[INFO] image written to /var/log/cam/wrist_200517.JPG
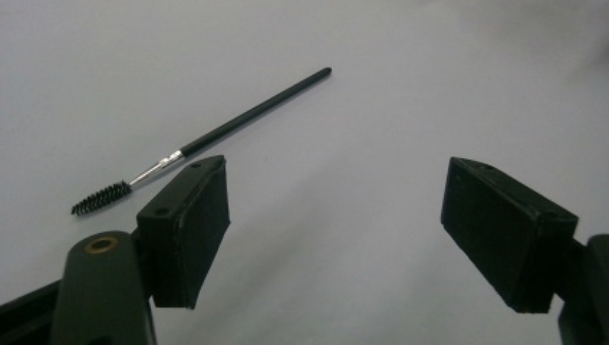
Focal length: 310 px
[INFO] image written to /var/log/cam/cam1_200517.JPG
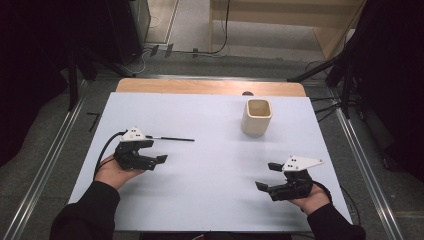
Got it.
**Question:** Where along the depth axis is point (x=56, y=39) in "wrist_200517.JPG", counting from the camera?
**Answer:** ~20.3 cm

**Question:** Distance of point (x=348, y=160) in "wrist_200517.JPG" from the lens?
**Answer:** ~18.7 cm

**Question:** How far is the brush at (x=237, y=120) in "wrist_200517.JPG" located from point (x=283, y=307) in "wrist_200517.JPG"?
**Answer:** ~10.6 cm

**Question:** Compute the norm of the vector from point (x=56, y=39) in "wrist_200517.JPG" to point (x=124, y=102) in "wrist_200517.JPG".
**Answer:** ~7.3 cm

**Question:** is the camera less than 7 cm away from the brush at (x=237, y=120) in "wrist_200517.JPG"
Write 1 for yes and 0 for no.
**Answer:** 0

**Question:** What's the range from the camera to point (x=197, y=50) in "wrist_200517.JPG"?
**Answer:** ~21.5 cm

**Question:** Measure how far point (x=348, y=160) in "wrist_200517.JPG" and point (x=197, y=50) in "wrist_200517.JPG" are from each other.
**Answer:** ~12.9 cm

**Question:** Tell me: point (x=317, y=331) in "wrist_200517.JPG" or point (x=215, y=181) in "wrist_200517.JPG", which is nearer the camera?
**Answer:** point (x=215, y=181) in "wrist_200517.JPG"

